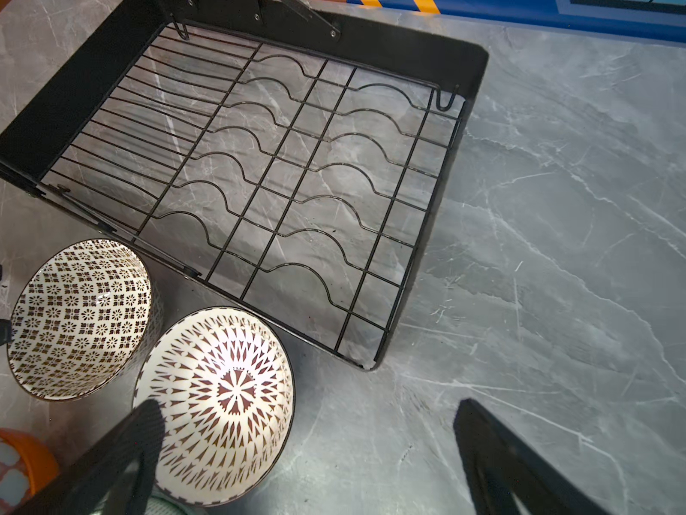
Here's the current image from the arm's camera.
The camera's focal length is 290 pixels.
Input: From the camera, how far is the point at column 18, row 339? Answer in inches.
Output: ~7.9 in
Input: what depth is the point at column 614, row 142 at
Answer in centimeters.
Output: ~32.0 cm
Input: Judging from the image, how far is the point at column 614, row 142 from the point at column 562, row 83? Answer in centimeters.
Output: ~8.2 cm
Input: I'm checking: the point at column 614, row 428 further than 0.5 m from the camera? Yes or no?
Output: no
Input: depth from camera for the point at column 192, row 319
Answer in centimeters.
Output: ~21.1 cm
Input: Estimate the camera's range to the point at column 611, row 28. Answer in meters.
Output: ~0.386 m
